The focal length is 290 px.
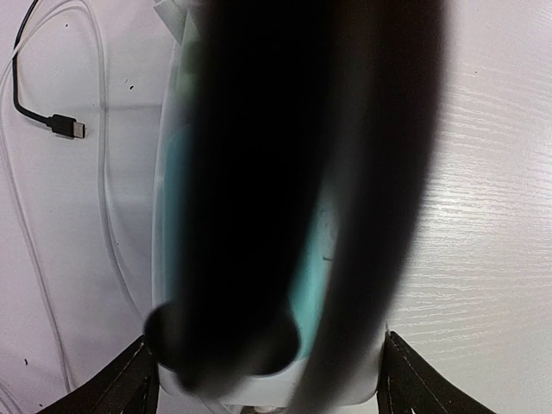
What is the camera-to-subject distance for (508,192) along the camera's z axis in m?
0.111

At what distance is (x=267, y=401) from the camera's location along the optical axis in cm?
8.1

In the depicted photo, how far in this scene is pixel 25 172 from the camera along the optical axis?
13.2 centimetres

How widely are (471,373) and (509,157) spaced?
11.1 cm

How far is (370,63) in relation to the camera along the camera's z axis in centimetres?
11.6

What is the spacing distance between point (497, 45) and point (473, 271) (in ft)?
0.425

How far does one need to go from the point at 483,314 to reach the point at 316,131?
4.60 inches

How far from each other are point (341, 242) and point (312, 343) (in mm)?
39

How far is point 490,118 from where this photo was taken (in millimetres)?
114

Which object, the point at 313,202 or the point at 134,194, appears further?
the point at 134,194

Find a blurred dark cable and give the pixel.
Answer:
(259,172)

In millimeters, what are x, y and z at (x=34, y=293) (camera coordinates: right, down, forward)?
(-133, 52, 125)

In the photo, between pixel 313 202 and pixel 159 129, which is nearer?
pixel 313 202

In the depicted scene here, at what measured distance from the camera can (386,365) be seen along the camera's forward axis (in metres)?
0.079

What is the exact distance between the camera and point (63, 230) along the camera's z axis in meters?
0.127

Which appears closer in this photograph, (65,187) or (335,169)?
(335,169)

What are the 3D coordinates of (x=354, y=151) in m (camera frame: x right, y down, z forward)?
(0.034, -0.020, 0.110)

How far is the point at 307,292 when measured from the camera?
0.287 ft
